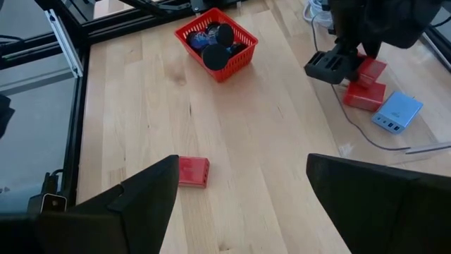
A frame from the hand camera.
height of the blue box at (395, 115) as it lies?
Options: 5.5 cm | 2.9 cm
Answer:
2.9 cm
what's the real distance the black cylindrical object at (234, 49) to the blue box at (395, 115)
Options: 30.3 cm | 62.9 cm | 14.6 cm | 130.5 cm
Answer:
30.3 cm
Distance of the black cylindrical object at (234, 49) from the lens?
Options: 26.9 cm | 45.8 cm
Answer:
45.8 cm
